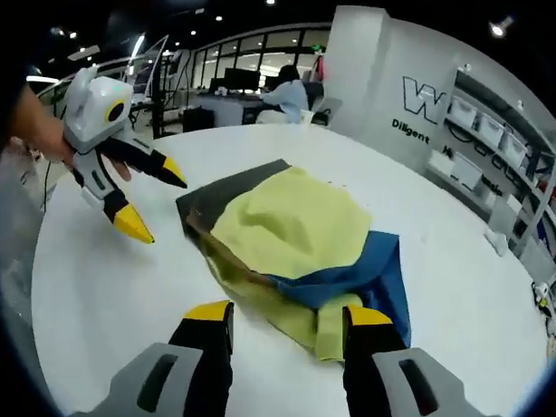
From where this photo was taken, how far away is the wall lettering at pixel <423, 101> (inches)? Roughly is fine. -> 61 in.
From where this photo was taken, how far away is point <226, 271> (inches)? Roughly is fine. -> 7 in.
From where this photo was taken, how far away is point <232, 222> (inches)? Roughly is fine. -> 9 in.
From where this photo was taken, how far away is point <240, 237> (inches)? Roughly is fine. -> 9 in.
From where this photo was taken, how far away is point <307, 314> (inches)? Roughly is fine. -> 6 in.
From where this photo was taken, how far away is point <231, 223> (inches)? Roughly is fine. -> 9 in.
